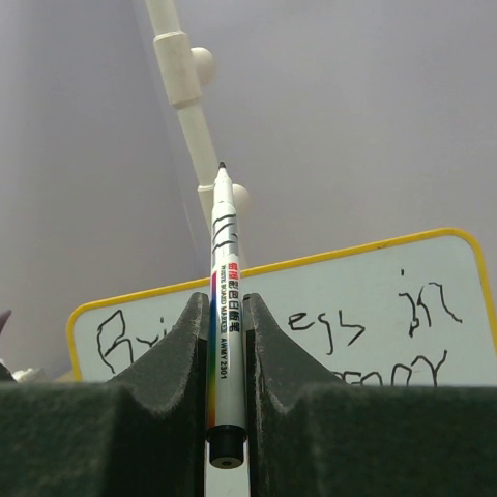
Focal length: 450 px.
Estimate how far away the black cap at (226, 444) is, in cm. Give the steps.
True size ≈ 1.0 cm
Endpoints: (226, 426), (226, 468)
Apparent size = 468 − 426 = 42 px
Depth = focal length × true size ÷ apparent size = 450 × 1.0 ÷ 42 = 10.7 cm
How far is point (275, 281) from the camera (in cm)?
36.5
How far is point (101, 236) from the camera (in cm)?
91.2
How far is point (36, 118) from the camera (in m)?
0.801
